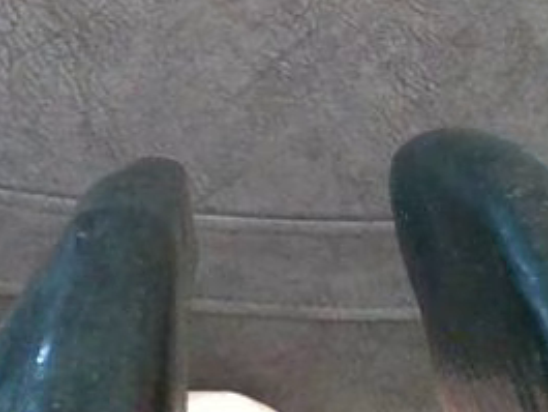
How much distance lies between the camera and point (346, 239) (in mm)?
270

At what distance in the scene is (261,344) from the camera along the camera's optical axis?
0.295 m

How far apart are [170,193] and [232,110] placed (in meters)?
0.178

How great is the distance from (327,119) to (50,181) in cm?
8.9

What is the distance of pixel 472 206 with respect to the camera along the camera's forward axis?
77 mm

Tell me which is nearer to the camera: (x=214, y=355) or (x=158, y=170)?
(x=158, y=170)

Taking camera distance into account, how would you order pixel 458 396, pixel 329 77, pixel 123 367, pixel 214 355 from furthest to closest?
pixel 214 355 → pixel 329 77 → pixel 458 396 → pixel 123 367

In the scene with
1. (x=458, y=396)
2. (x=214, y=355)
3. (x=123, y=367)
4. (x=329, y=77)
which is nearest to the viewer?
(x=123, y=367)

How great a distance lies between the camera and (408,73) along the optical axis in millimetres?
261

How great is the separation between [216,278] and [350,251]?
0.045 meters

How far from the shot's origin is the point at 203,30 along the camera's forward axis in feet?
0.848

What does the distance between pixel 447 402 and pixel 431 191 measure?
0.022 m

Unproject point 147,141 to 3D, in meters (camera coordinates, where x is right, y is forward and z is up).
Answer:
(-0.039, 0.256, 0.020)

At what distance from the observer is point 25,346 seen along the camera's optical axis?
0.060 m

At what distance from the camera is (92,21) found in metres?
0.257

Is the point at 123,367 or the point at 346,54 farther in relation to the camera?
the point at 346,54

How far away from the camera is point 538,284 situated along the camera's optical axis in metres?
0.066

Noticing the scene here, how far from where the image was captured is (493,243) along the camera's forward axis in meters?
0.072

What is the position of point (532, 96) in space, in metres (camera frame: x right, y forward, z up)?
(0.078, 0.264, 0.034)

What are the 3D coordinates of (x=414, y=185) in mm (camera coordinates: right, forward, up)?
(15, 91, 2)

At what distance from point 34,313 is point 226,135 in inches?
7.78

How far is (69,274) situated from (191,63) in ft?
0.649

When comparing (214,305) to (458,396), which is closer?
(458,396)
